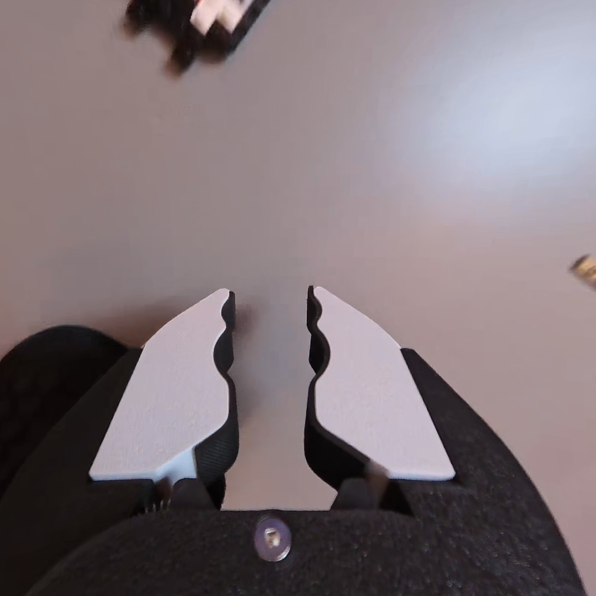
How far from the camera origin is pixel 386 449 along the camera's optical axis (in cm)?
6.7

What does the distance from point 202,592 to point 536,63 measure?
0.739ft

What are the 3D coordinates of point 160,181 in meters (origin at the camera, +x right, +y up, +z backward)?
(-0.071, 0.059, -0.163)

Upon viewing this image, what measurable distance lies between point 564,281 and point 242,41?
20.4cm

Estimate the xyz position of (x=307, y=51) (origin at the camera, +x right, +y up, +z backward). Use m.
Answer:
(0.003, 0.112, -0.155)

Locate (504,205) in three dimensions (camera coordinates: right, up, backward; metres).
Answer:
(0.104, 0.046, -0.177)

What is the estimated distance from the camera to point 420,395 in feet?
0.264

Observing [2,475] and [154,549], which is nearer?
[154,549]

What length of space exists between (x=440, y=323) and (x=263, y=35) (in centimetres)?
16.9

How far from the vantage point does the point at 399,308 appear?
18.7 centimetres

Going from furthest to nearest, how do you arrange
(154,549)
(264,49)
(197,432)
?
(264,49), (197,432), (154,549)

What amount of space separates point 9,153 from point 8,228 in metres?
0.038

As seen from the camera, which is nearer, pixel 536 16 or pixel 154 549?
pixel 154 549

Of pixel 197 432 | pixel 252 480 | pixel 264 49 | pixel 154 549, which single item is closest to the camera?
pixel 154 549

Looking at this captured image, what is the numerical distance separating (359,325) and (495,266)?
0.119m

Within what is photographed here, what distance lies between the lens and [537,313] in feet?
0.632

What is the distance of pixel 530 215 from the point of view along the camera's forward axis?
17.9cm

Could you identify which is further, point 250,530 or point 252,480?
point 252,480

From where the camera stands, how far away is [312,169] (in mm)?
167

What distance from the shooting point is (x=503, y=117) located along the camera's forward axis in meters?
0.167

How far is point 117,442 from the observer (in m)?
0.063

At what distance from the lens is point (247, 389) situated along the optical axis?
7.64 inches

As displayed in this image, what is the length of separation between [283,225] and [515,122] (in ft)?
0.395
